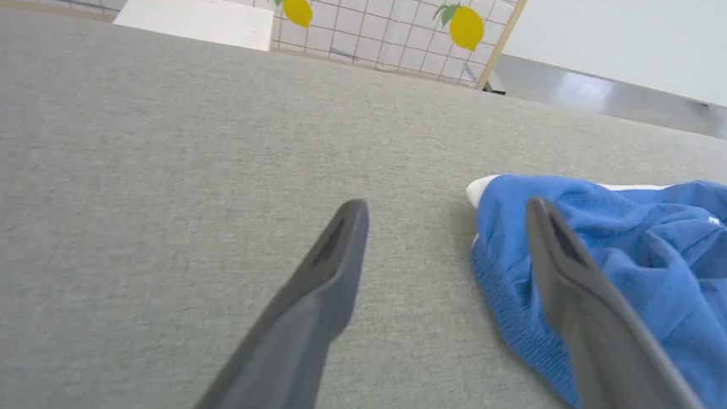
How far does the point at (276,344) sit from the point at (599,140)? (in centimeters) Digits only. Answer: 38.1
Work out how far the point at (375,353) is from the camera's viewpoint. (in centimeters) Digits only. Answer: 18.3
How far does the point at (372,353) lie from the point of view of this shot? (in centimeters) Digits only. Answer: 18.3
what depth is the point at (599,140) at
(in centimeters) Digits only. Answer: 35.9
